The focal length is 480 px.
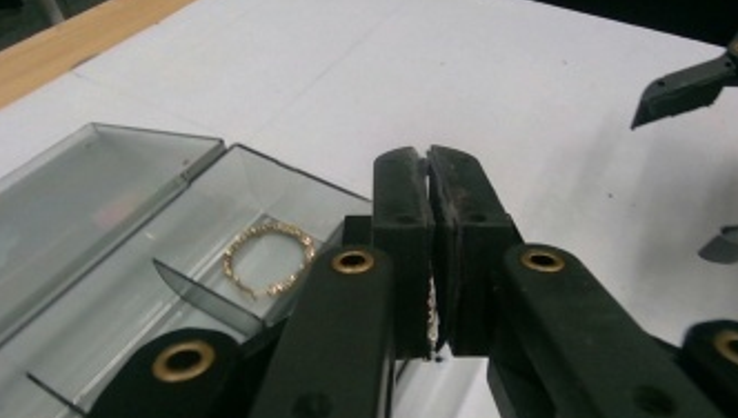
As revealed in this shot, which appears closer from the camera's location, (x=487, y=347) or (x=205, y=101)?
(x=487, y=347)

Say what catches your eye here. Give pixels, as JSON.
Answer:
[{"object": "gold bracelet", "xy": [270, 256]}, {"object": "thin gold chain", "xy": [434, 312]}]

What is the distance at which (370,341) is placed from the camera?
0.062 m

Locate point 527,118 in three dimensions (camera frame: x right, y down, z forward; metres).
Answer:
(0.106, -0.060, 0.317)

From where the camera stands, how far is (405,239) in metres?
0.085

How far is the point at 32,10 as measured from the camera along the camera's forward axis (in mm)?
1719

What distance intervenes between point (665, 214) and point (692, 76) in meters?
0.091

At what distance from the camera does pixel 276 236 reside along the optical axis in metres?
0.247

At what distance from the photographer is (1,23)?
5.472 ft

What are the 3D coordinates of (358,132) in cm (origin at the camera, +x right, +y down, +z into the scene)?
(-0.6, -4.8, 30.6)

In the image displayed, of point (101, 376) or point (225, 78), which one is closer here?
point (101, 376)

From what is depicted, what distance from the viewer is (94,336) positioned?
0.687 feet

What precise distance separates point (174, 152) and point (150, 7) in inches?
9.03

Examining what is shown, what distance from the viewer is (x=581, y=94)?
0.337 m

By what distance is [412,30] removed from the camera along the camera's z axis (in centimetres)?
39.2

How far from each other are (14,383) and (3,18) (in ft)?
6.437

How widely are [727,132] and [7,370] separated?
0.421m

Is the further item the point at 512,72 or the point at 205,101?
the point at 512,72
